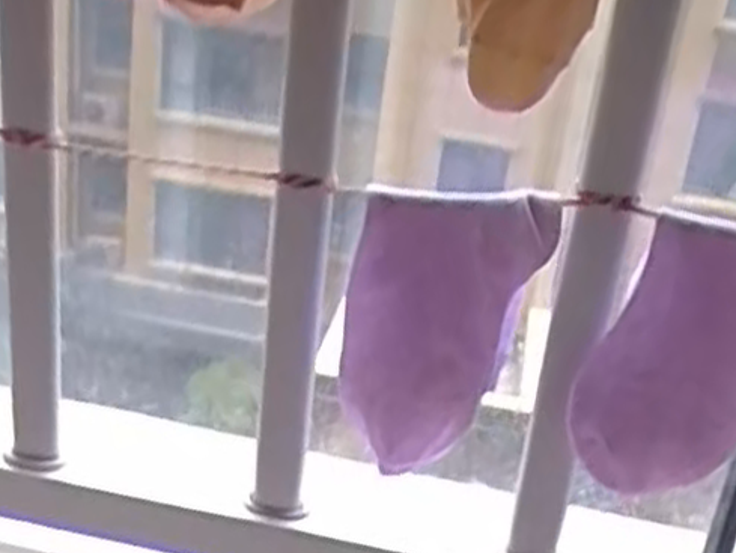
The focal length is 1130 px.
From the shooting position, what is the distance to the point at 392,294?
1.552 ft

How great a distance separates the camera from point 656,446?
470 mm

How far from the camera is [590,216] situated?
453 mm

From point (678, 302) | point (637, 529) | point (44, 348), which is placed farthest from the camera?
point (637, 529)

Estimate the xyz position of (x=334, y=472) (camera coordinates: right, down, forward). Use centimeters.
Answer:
(-2.7, 16.0, 91.7)

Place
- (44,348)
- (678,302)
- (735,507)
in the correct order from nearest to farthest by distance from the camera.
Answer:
(678,302) → (735,507) → (44,348)

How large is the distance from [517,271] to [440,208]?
0.131 feet

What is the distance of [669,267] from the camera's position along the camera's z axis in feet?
1.477

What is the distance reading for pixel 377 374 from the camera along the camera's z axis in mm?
486

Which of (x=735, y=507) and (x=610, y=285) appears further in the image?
(x=735, y=507)

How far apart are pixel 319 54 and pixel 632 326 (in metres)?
0.168

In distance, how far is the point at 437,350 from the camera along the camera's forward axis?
487 millimetres

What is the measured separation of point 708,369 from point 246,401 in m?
0.307

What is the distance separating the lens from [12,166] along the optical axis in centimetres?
50.8

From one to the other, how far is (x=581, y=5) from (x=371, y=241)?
124mm

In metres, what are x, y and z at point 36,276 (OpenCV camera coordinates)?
(-0.197, 0.000, 0.665)

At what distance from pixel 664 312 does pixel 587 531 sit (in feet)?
1.625

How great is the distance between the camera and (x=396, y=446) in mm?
492

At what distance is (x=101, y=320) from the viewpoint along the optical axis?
26.31 inches

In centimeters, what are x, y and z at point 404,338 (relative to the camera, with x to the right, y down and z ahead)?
(1.5, 2.6, 48.2)

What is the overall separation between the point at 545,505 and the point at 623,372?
8.1cm

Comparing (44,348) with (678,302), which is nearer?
(678,302)

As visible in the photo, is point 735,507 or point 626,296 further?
point 735,507
